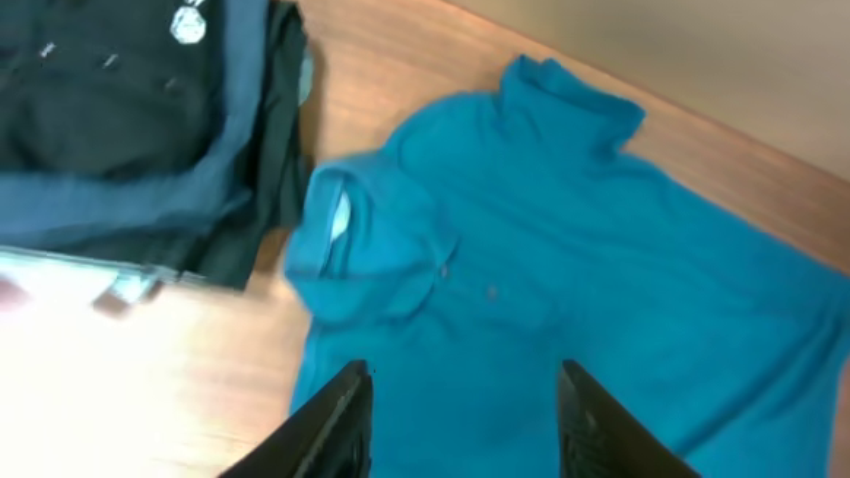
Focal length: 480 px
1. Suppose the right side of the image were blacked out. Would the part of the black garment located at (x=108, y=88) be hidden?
no
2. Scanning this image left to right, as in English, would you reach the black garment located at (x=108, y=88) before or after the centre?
before
